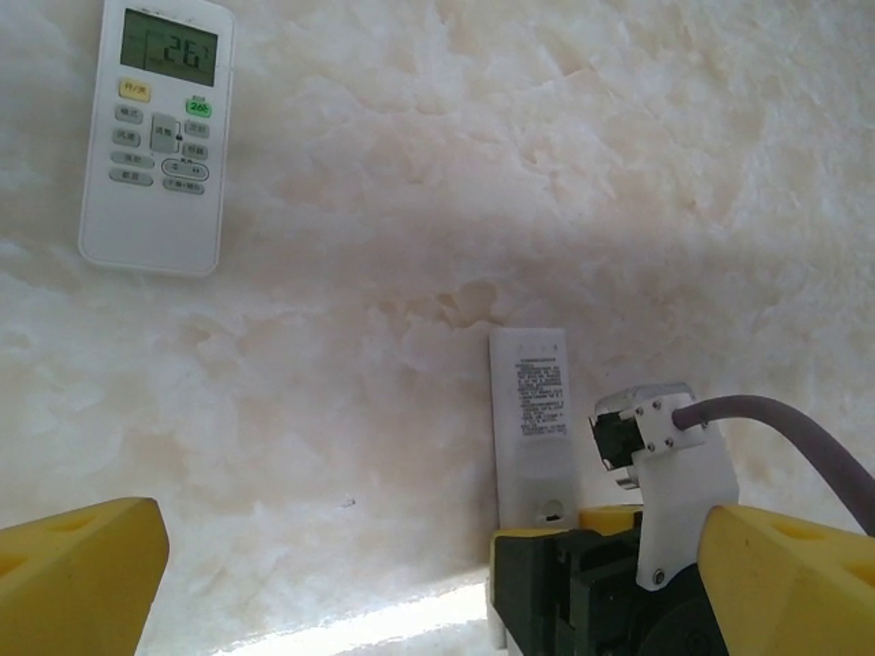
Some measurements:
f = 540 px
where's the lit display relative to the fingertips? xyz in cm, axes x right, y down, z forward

-11.7, -16.1, 14.5

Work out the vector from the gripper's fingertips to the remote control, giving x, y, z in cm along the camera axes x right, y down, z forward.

5.5, 0.9, 20.8

